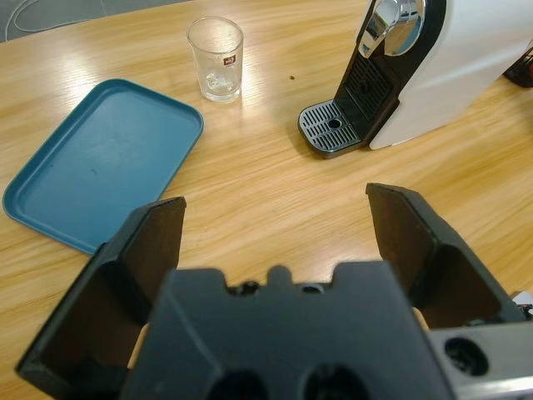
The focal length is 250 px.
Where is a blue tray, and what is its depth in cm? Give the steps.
Position in the image: (110, 160)
Endpoints: (45, 234), (165, 96)
Apparent size = √((165 − 45)² + (234 − 96)²) = 183 px
Actual size ≈ 24.0 cm
Depth = focal length × actual size ÷ apparent size = 250 × 24.0 ÷ 183 = 32.8 cm
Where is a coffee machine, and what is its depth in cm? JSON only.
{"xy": [426, 56], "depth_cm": 23.4}
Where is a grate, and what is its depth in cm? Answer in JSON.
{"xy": [367, 85], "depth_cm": 30.9}
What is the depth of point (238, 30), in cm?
33.2
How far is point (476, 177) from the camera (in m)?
0.396
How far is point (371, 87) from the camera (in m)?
0.307
